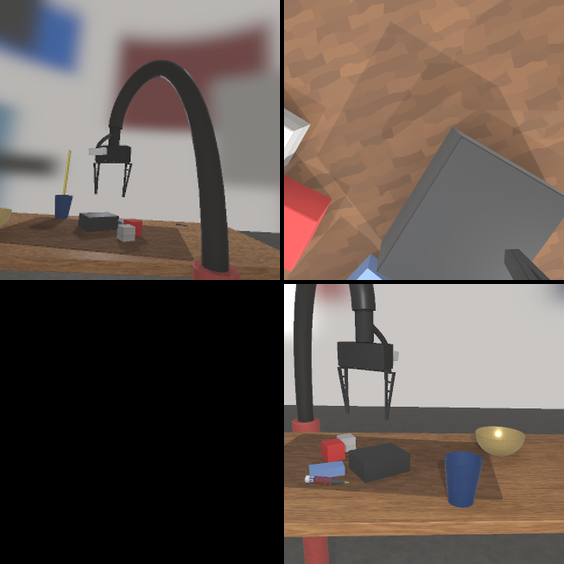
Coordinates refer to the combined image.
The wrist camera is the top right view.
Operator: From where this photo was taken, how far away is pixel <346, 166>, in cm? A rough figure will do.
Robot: 26cm or so.
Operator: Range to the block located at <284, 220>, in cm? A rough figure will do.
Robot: I'd say 22cm.
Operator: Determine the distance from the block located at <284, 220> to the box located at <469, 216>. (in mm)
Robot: About 133mm, straight-line.
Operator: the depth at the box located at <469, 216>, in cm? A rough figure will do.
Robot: It's roughly 22cm from the lens.
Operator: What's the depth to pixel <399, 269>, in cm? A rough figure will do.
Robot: Around 23cm.
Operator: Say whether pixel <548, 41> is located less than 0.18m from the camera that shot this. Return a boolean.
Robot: false
